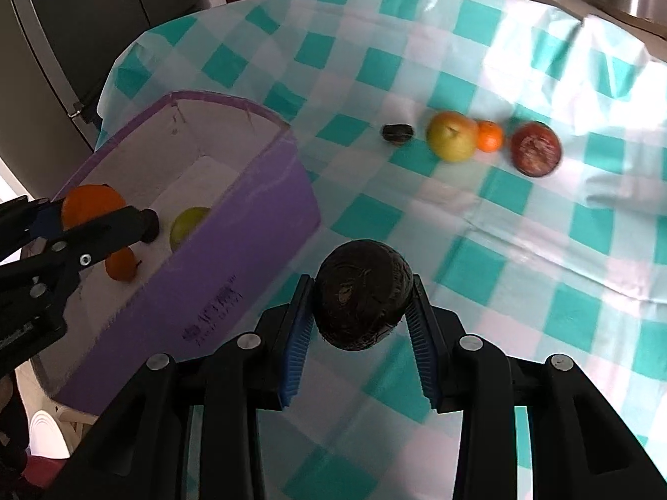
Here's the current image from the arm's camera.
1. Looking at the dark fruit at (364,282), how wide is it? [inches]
1.4 inches.
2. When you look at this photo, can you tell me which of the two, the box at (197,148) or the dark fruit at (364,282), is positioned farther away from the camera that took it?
The box.
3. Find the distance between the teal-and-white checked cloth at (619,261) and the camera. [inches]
8.9 inches.
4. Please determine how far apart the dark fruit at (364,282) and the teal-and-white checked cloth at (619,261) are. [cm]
29.0 centimetres.
